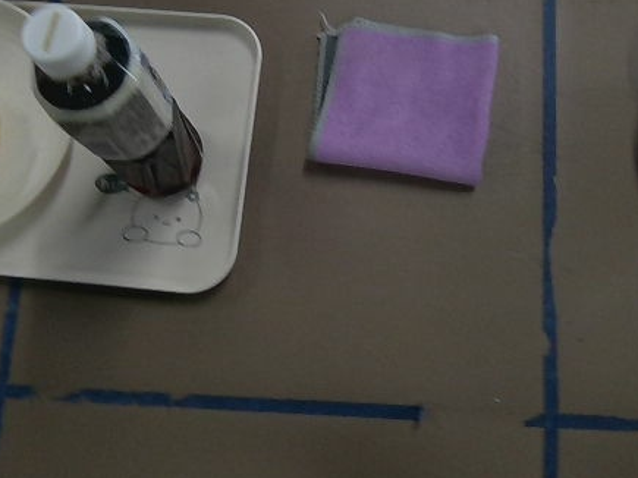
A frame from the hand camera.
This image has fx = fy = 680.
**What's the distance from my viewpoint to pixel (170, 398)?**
I'd estimate 49.1 centimetres.

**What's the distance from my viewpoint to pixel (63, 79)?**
I'd estimate 33.6 centimetres.

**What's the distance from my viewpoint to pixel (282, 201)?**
I'd estimate 51.3 centimetres.

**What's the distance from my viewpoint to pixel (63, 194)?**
I'd estimate 51.6 centimetres.

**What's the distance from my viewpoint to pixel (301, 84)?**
I'd estimate 52.8 centimetres.

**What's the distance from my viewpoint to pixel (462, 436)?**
I'd estimate 48.1 centimetres.

